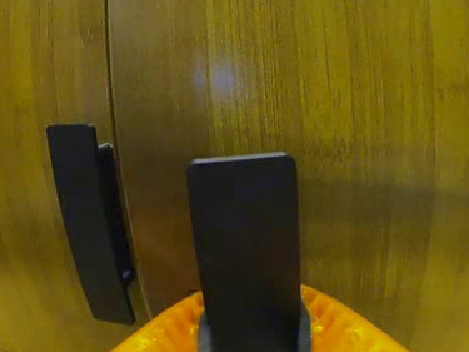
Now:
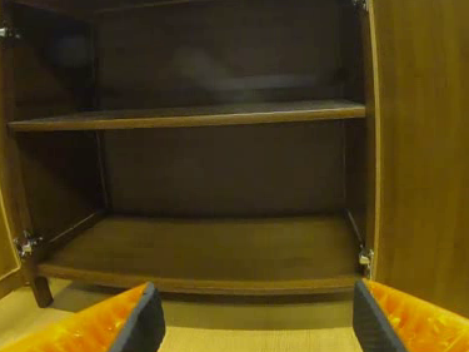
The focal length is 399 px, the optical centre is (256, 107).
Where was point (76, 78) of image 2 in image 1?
hidden
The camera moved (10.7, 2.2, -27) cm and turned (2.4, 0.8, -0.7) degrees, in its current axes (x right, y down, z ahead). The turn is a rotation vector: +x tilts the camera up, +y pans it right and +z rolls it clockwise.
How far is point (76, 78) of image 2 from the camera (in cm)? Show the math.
In image 1: hidden, so can't triangulate
Depth ≈ 59.6 cm
